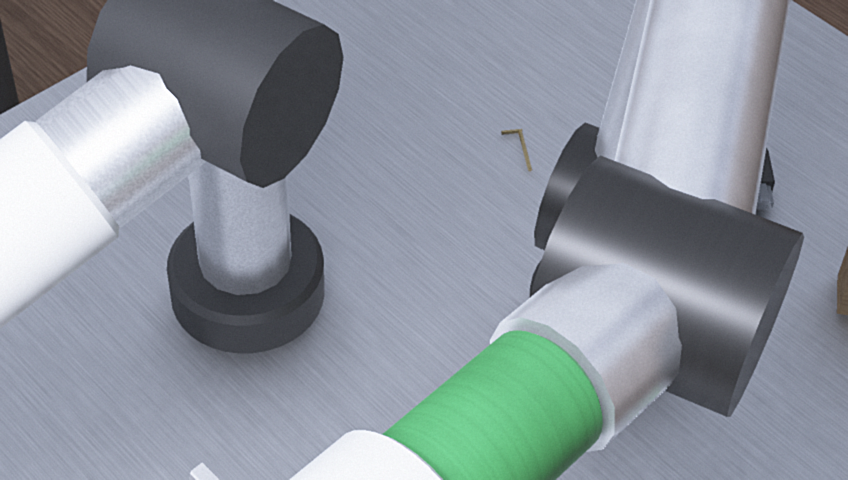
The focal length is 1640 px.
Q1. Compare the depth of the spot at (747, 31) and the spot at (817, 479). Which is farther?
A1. The spot at (817, 479)

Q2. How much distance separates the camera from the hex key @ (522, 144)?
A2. 108.2 cm

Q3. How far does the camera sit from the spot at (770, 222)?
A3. 61.3 cm

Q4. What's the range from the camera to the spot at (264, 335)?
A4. 95.3 cm

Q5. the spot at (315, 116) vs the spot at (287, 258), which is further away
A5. The spot at (287, 258)

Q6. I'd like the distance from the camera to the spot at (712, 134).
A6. 63.4 cm

